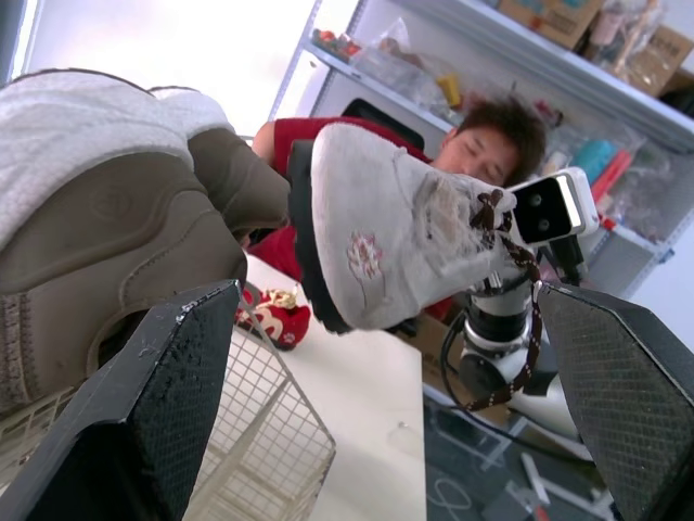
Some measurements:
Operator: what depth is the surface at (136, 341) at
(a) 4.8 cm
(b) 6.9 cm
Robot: b
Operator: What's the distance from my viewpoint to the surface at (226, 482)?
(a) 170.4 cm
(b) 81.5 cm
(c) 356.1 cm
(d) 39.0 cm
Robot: d
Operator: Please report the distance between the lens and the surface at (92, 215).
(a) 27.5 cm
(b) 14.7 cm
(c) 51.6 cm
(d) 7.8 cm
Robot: b
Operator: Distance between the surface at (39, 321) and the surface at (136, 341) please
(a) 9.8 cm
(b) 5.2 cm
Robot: a
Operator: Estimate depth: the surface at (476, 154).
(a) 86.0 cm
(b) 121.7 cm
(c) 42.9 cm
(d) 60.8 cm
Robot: a
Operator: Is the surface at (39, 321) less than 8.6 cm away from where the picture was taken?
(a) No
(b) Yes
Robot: a
